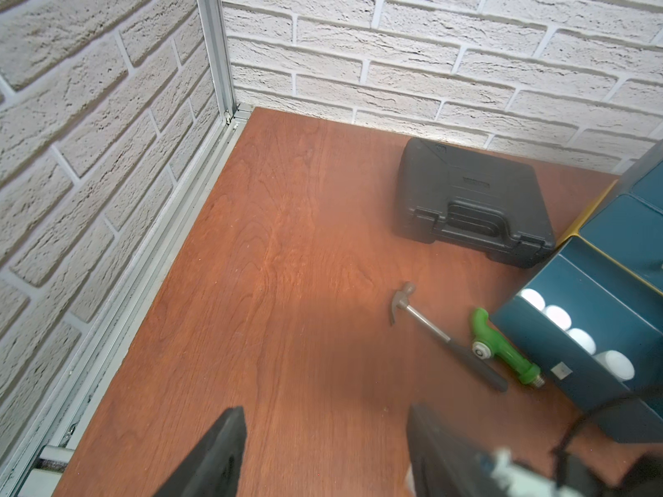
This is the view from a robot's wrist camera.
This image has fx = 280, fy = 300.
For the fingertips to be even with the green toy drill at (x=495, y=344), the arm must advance 213 mm.
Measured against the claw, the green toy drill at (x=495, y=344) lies right.
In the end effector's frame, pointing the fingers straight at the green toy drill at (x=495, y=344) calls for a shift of 219 mm to the right and 175 mm down.
